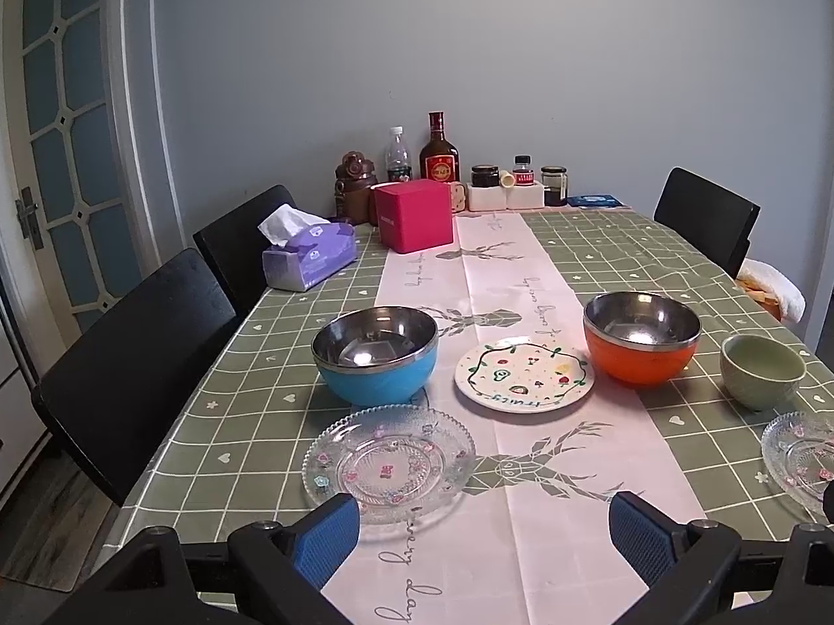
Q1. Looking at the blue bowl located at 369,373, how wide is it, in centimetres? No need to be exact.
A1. That'd be about 12 centimetres.

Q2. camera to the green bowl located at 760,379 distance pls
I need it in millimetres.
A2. It's 423 millimetres away.

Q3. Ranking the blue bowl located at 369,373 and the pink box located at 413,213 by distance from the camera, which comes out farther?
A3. The pink box, by depth.

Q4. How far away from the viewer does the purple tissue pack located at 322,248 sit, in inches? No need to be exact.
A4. The depth is 31 inches.

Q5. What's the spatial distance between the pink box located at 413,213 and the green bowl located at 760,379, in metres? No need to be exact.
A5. About 0.69 metres, straight-line.

